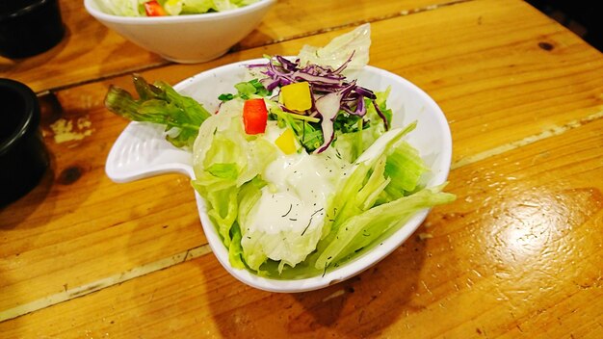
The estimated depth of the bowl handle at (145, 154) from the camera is 12.3in.
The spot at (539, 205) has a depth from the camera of 13.6in.
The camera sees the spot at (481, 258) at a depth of 12.7in.
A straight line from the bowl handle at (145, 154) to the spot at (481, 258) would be 7.2in long.
